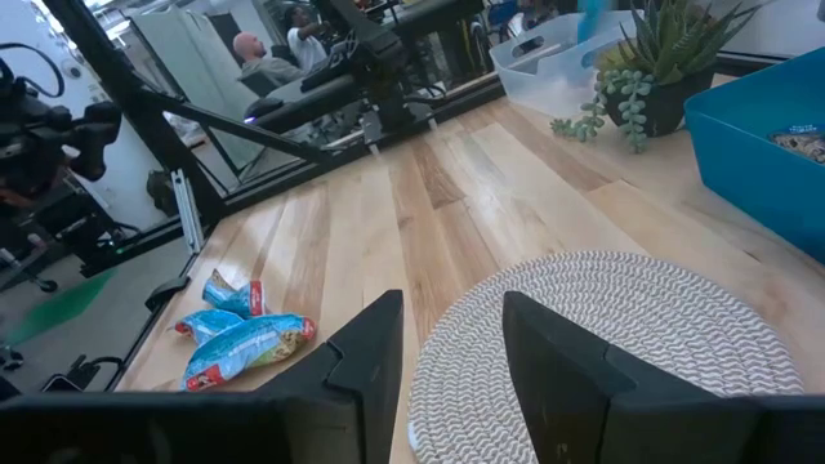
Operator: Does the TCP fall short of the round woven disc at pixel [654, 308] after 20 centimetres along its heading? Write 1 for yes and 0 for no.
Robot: 0
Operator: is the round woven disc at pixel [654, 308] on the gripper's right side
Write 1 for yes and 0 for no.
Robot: 1
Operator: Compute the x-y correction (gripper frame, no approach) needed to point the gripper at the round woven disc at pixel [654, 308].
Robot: 12.8 centimetres to the right, then 6.9 centimetres down
